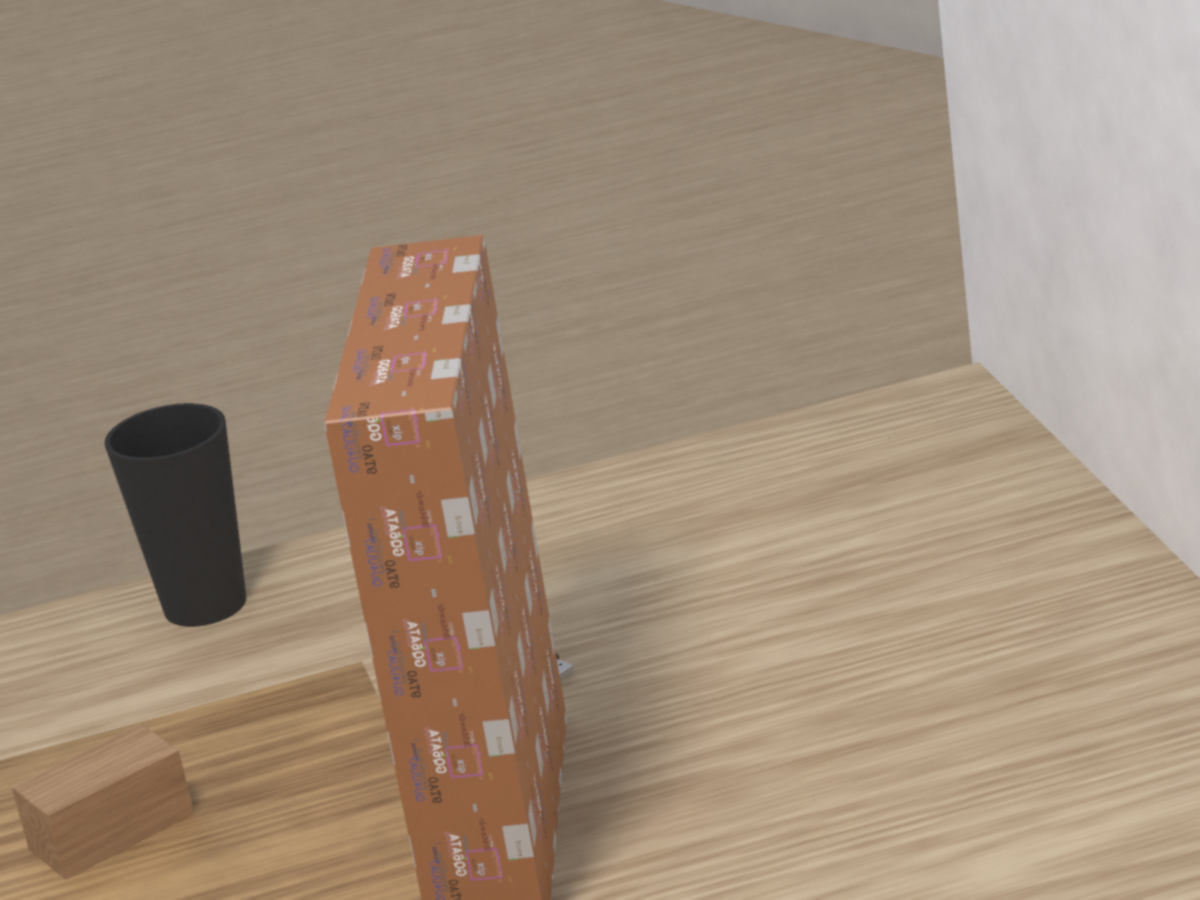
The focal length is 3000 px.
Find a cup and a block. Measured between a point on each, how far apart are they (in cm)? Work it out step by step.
Cup: pixel (182, 508), depth: about 163.0 cm
Block: pixel (103, 800), depth: about 146.2 cm
Difference in the image plane: about 14.0 cm
Depth difference = 163.0 - 146.2 = 16.8 cm
Distance = sqrt(difference in the image plane^2 + depth difference^2) = sqrt(14.0^2 + 16.8^2) = 21.9 cm
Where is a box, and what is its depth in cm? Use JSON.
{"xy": [450, 572], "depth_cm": 128.2}
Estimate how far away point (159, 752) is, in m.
1.481
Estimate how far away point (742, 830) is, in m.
1.420
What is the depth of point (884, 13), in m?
4.559
